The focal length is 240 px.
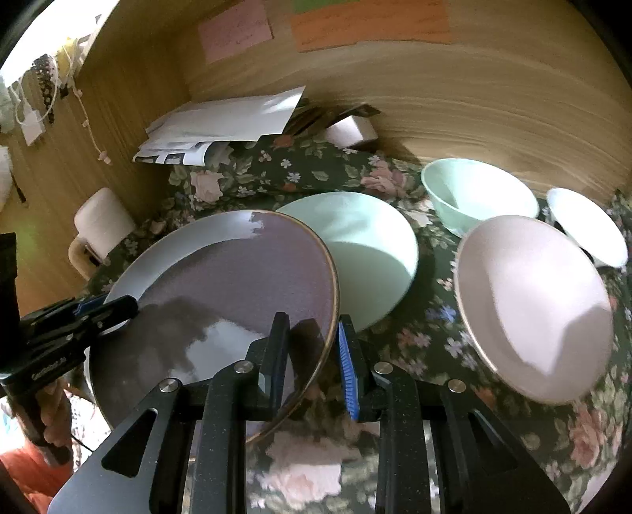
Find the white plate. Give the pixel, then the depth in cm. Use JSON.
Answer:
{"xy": [149, 253], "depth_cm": 19.1}

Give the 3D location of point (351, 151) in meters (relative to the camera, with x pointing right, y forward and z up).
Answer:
(0.049, 0.260, 0.128)

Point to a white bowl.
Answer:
(589,225)

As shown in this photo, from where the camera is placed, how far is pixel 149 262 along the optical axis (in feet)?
0.62

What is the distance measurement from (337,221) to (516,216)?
0.631 ft

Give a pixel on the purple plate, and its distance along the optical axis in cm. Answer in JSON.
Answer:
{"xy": [221, 285], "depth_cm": 17.0}

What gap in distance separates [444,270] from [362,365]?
6.49 inches

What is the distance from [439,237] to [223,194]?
273 mm

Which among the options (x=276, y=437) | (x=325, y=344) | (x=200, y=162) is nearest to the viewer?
(x=325, y=344)

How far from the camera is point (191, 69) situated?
0.32 metres

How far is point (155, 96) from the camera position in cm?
30.3

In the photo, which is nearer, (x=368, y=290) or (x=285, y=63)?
(x=368, y=290)

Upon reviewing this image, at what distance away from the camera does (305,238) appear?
16.1 cm

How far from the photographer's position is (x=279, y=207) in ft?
1.06

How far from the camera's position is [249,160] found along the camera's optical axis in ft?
0.88

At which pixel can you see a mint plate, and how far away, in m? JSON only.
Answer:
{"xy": [367, 248], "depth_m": 0.239}

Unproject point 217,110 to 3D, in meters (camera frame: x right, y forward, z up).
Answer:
(-0.128, 0.276, 0.211)

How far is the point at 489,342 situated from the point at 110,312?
276mm

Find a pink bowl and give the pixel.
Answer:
(529, 304)

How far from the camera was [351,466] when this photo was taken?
4.43 inches

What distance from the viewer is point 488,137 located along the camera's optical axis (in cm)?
22.0

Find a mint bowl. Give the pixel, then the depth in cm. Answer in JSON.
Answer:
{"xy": [474, 193], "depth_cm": 25.7}

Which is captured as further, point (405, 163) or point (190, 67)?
point (190, 67)
